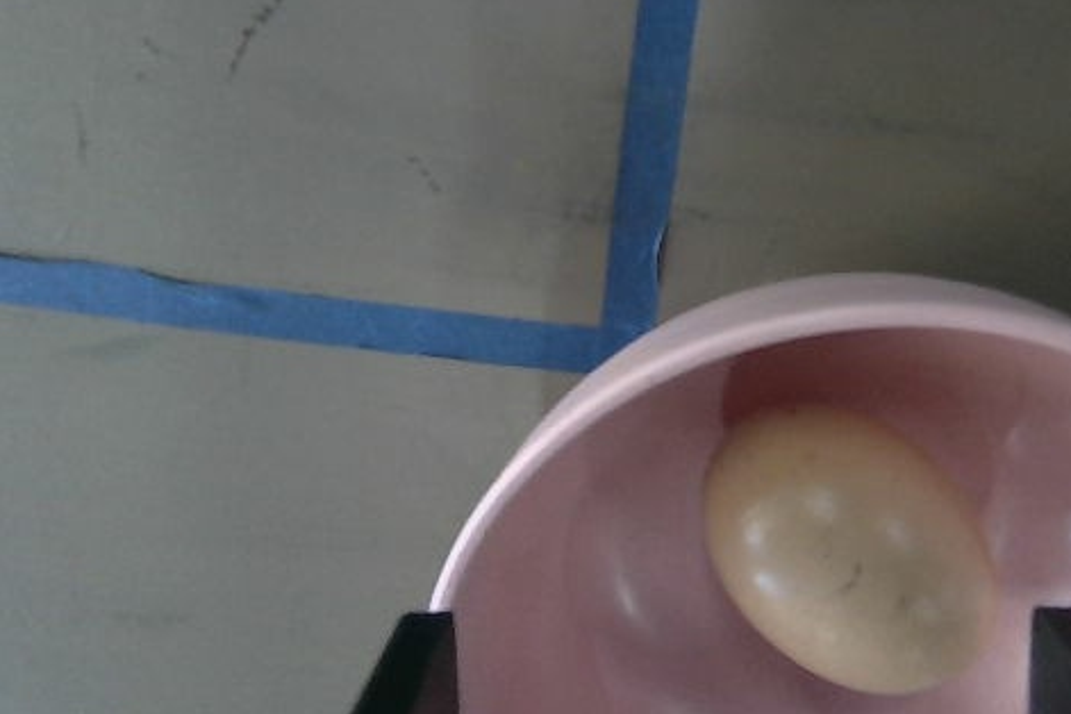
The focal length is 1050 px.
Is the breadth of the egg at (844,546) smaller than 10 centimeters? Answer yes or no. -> yes
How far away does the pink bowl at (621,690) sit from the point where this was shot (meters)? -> 0.192 meters
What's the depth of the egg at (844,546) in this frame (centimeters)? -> 18.7 centimeters
